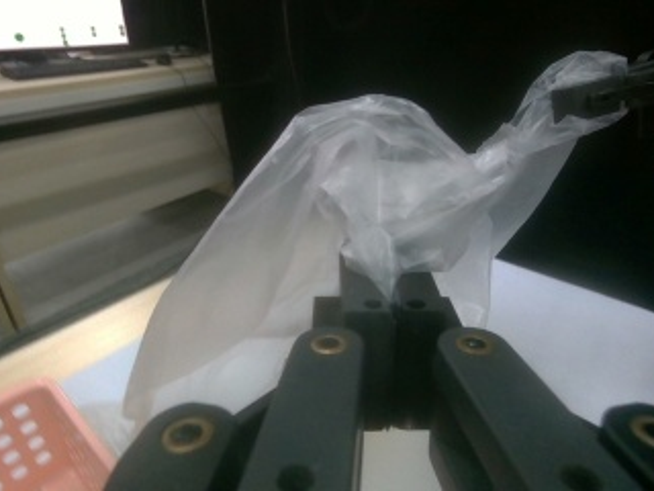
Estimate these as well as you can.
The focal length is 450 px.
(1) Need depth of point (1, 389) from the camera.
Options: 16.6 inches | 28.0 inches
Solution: 16.6 inches
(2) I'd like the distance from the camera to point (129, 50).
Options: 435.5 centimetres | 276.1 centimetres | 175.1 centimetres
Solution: 175.1 centimetres
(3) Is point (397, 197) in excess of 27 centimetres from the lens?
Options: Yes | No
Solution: No
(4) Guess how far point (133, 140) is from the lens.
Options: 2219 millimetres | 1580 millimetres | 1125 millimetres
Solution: 1580 millimetres
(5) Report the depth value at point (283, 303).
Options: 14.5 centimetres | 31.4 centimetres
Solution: 14.5 centimetres
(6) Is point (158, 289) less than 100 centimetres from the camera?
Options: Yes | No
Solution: Yes
